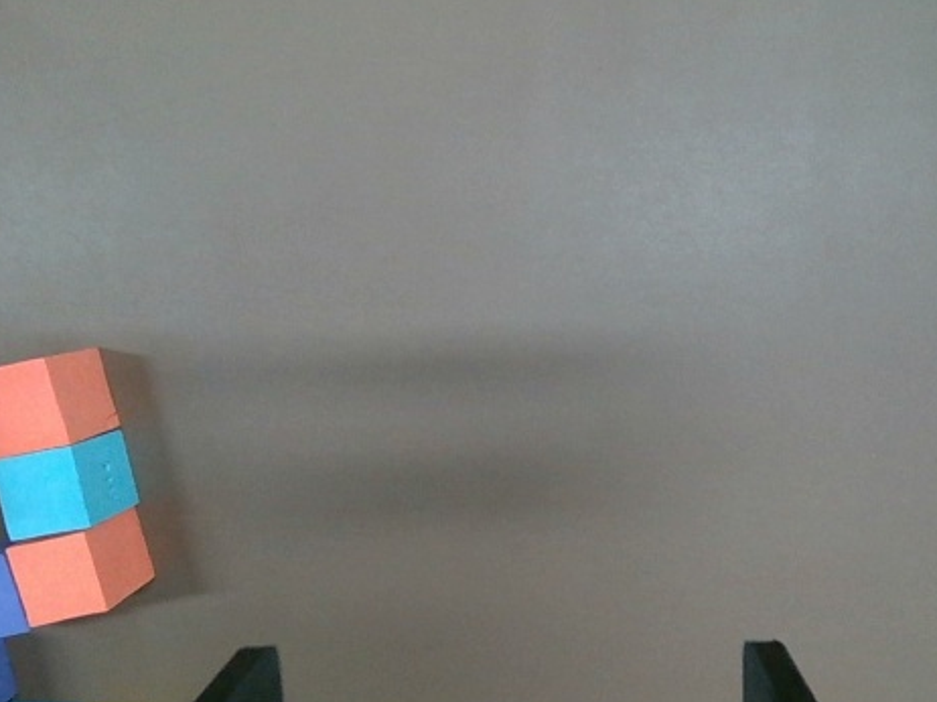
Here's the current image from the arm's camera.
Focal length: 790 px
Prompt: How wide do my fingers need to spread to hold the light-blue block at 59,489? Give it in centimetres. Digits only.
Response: 5.7

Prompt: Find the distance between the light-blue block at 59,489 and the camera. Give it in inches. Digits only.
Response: 21.0

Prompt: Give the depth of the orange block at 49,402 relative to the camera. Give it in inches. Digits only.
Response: 20.8

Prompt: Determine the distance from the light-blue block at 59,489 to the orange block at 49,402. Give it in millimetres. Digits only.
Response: 60

